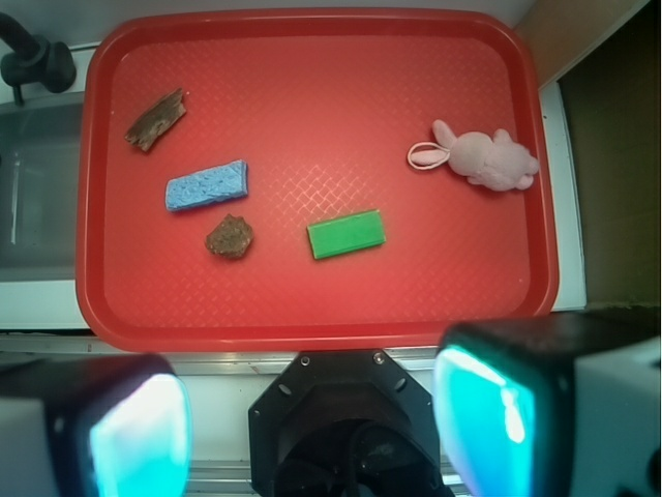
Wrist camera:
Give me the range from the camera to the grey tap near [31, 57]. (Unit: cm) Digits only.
27.7
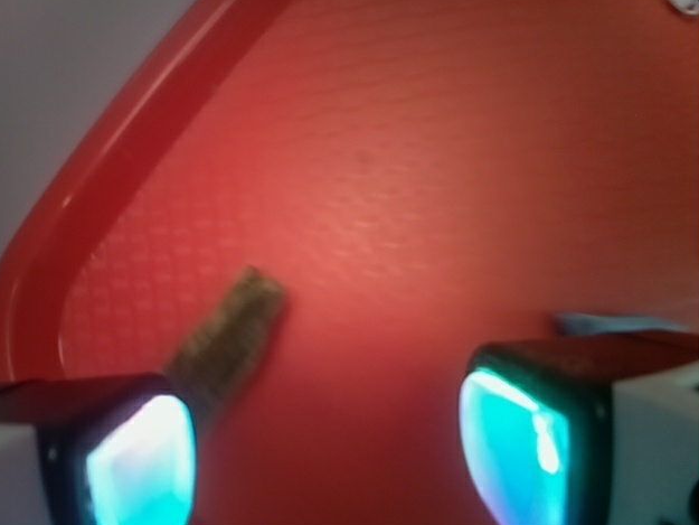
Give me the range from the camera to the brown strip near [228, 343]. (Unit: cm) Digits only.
12.1
